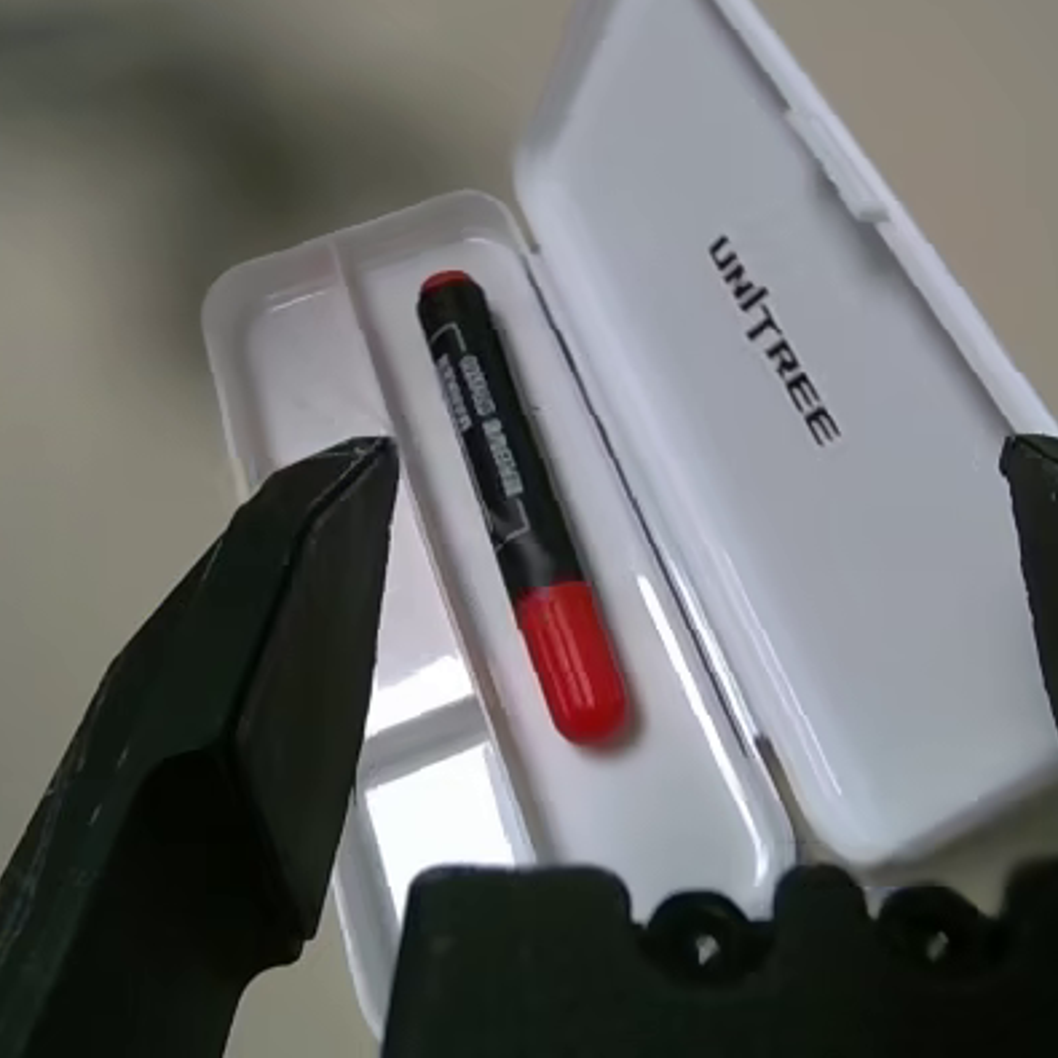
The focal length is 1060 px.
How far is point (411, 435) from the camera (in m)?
0.258
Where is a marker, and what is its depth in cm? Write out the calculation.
Pixel: (542, 569)
Edge pixels: (486, 519), (557, 494)
Size in the image = √((557 − 486)² + (519 − 494)²) = 75 px
Real size ≈ 1.7 cm
Depth = focal length × real size ÷ size in the image = 1060 × 1.7 ÷ 75 = 24.0 cm
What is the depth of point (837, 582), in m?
0.199
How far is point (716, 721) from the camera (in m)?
0.218
